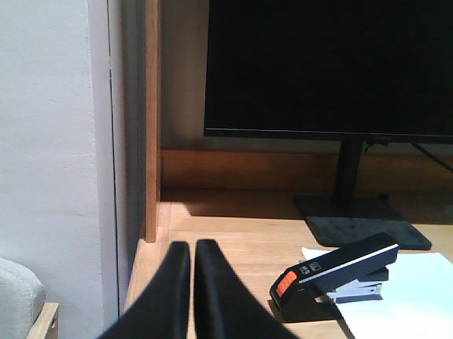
Query: The paper at x=403, y=331 sits toward which compass direction, west or east, if this photo was taken with the camera level and looking north?
Result: East
Query: In a NumPy image array indexed as img[row, col] with row 0 at the top, is the row index of the stapler smaller than that of the monitor?
Result: No
